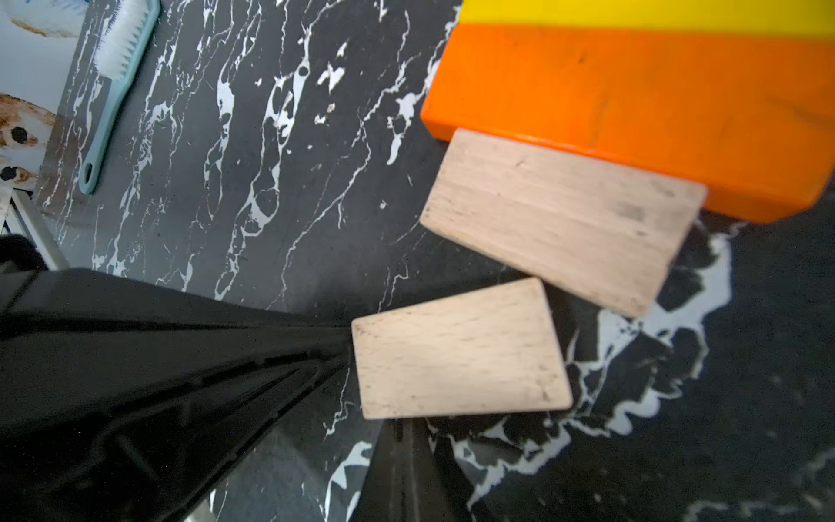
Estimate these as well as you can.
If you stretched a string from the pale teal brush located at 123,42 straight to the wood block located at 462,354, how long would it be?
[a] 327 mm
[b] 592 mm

a

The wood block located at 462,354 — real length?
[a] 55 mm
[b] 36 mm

a

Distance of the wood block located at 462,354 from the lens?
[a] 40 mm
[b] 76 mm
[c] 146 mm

b

